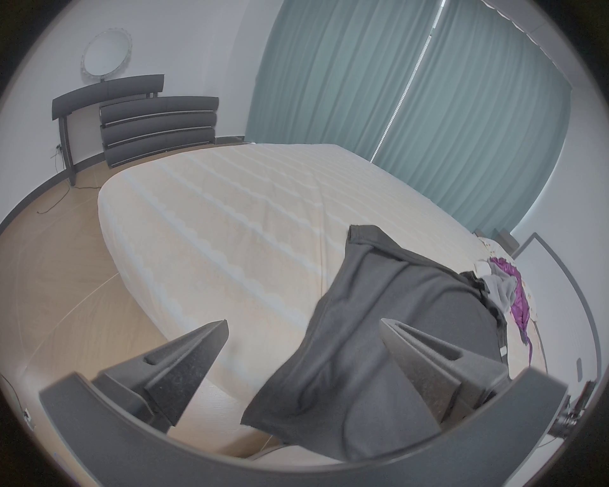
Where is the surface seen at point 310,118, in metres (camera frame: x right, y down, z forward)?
(0.070, -1.315, 1.475)

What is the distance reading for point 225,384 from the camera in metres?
0.111

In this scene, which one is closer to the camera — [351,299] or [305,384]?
[305,384]

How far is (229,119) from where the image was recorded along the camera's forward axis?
1.565m

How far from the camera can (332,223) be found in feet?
1.054

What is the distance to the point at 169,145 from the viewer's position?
1.161 metres

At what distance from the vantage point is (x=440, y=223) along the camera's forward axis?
27.07 inches

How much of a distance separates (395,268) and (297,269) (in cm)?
18.4

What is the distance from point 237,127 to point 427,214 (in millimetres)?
2222

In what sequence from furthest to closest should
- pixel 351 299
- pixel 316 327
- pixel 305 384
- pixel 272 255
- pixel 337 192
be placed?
pixel 337 192, pixel 272 255, pixel 351 299, pixel 316 327, pixel 305 384

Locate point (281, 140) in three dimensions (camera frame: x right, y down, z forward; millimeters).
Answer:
(-264, -1229, 1751)

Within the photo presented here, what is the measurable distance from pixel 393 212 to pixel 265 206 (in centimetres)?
42.2

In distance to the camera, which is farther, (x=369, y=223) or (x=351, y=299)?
(x=369, y=223)

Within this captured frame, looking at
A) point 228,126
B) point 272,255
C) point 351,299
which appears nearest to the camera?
point 351,299

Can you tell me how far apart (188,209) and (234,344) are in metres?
0.209

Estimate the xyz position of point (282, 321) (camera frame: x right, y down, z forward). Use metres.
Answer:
(-0.023, 0.082, 0.163)

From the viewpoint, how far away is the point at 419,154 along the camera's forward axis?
1194mm

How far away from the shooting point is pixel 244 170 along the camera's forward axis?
1.222 feet

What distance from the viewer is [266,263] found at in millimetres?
207

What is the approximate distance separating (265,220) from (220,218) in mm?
71

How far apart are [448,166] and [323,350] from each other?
1804 millimetres

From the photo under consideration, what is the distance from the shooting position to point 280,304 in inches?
6.92

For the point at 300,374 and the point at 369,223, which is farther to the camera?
the point at 369,223
